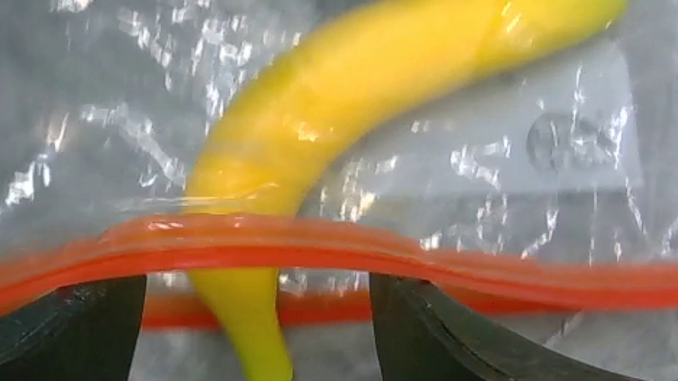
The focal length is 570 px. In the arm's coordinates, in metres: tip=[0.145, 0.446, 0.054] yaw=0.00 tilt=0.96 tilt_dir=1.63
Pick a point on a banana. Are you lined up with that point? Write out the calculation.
Banana: pixel (380, 67)
Spot straight below the gripper: (261, 264)
Offset right in the picture ≈ 0.034 m
Offset up in the picture ≈ 0.055 m
Picture right, in the arm's axes = (cos(yaw), sin(yaw)) = (cos(0.00), sin(0.00)) = (1.000, 0.000)
Picture up, in the arm's axes = (-sin(yaw), cos(yaw)) = (0.000, 1.000)
Move = offset right × picture right + offset up × picture up = 0.034 × (1.000, 0.000) + 0.055 × (0.000, 1.000) = (0.034, 0.055) m
New position = tip + move = (0.145, 0.446) + (0.034, 0.055) = (0.179, 0.501) m
Distance to move = √(0.034² + 0.055²) = 0.065 m
Lined up (within 0.02 m)? 0.065 ≥ 0.02, so no
